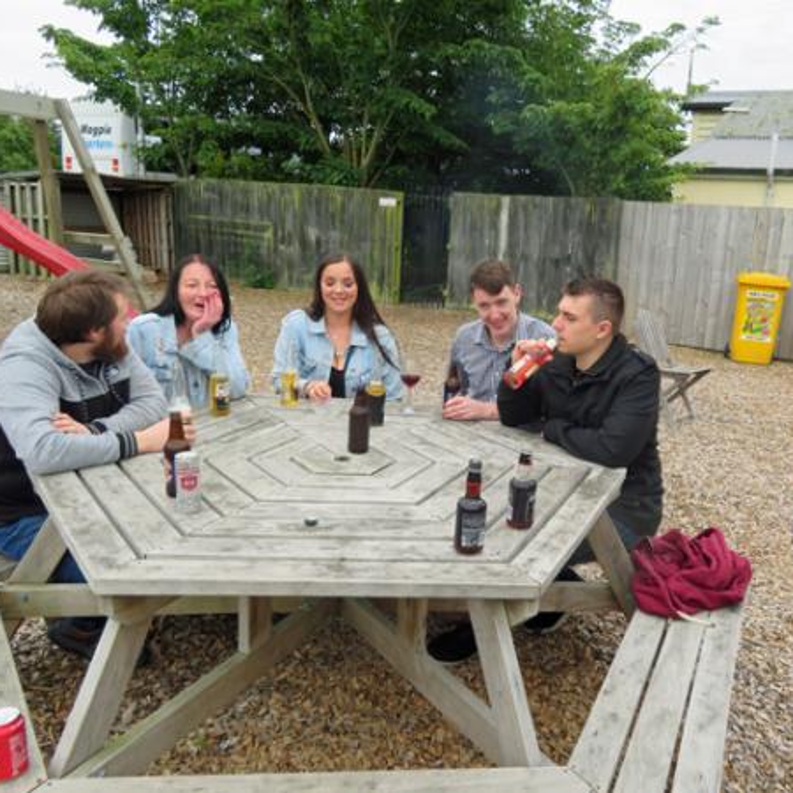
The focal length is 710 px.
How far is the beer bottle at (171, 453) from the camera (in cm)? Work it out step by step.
Edge pixels: (181, 412), (167, 496)
Physical size ≈ 27.4 cm
Size in pixels = √((181 − 167)² + (496 − 412)²) = 85 px
Depth = focal length × physical size ÷ size in pixels = 710 × 27.4 ÷ 85 = 228.9 cm
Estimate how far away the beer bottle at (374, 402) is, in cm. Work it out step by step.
Edge pixels: (373, 378), (379, 426)
Physical size ≈ 21.5 cm
Size in pixels = √((379 − 373)² + (426 − 378)²) = 48 px
Depth = focal length × physical size ÷ size in pixels = 710 × 21.5 ÷ 48 = 318.0 cm
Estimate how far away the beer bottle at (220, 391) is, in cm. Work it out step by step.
Edge pixels: (219, 370), (219, 416)
Physical size ≈ 20.2 cm
Size in pixels = 416 − 370 = 46 px
Depth = focal length × physical size ÷ size in pixels = 710 × 20.2 ÷ 46 = 311.8 cm
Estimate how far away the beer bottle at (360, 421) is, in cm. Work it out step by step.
Edge pixels: (360, 388), (358, 454)
Physical size ≈ 25.5 cm
Size in pixels = √((360 − 358)² + (454 − 388)²) = 66 px
Depth = focal length × physical size ÷ size in pixels = 710 × 25.5 ÷ 66 = 274.3 cm
